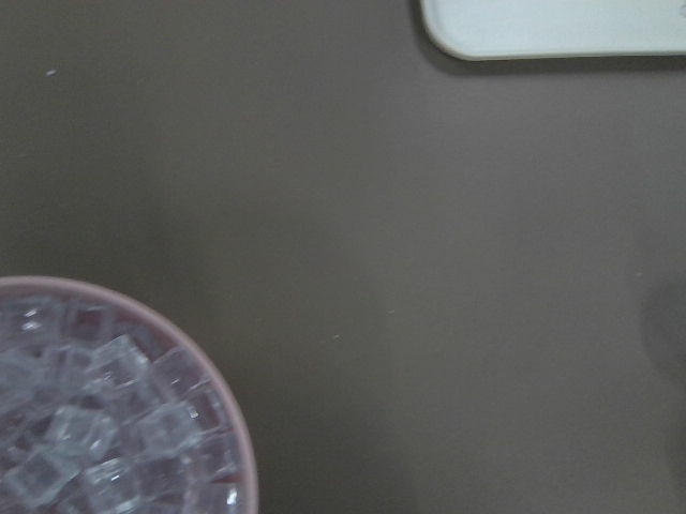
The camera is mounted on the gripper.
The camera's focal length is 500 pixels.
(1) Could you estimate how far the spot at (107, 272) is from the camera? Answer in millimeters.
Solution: 313 millimetres
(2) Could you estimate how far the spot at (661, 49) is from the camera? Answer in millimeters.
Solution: 354 millimetres
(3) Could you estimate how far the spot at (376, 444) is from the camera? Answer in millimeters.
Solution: 317 millimetres
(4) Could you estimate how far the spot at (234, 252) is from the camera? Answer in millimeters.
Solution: 321 millimetres
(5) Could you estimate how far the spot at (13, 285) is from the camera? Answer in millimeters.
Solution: 229 millimetres
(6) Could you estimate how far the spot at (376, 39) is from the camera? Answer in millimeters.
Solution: 344 millimetres
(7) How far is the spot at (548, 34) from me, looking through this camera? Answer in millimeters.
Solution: 353 millimetres
